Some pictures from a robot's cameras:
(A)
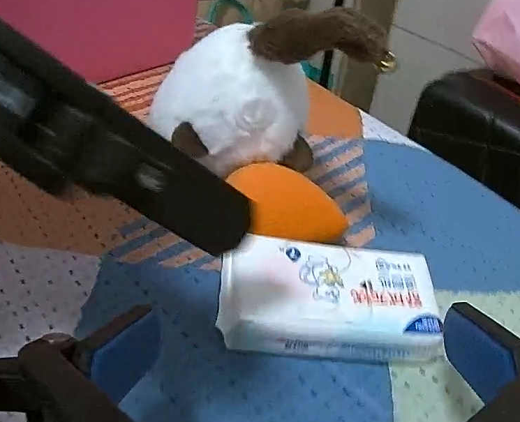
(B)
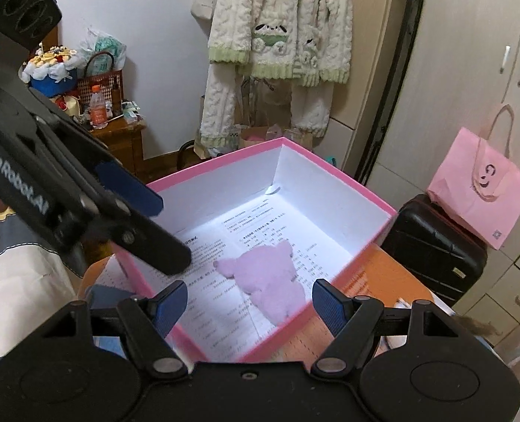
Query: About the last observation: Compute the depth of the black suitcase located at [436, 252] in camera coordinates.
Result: 0.721 m
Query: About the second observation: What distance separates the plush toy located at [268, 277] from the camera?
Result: 0.308 m
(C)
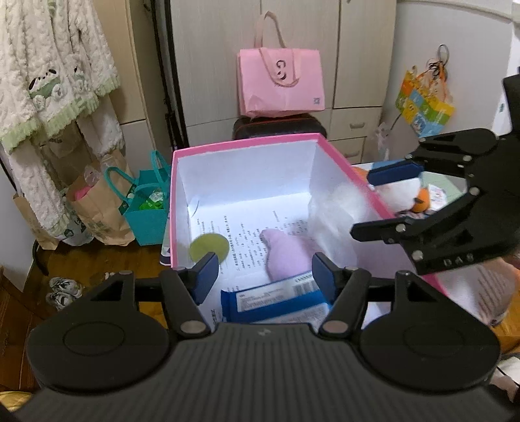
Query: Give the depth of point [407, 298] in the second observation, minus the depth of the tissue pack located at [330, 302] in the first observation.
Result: 0.176 m
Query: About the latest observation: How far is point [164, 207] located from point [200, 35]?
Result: 0.662 m
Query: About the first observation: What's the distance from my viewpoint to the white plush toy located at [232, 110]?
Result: 0.206 m
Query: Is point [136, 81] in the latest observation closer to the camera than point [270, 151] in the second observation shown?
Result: nope
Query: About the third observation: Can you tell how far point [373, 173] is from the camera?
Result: 0.218 m
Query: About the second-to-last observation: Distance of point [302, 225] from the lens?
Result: 0.429 m
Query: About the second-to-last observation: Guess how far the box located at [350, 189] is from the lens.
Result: 0.359 m
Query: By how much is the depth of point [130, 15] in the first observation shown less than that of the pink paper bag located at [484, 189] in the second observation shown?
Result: 0.319 m
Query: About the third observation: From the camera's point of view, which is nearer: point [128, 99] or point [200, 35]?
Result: point [200, 35]
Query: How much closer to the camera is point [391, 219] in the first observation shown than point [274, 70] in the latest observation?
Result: 0.544 m
